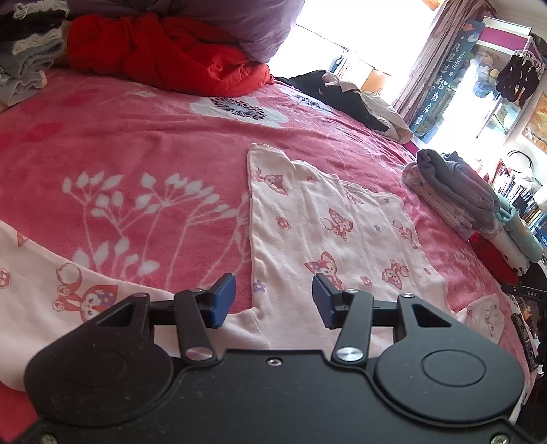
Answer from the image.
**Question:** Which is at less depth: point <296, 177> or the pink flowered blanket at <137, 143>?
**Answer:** the pink flowered blanket at <137, 143>

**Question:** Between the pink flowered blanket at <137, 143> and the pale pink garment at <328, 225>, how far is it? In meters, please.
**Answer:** approximately 0.232 m

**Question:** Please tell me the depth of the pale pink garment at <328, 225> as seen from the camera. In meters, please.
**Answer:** approximately 0.281 m

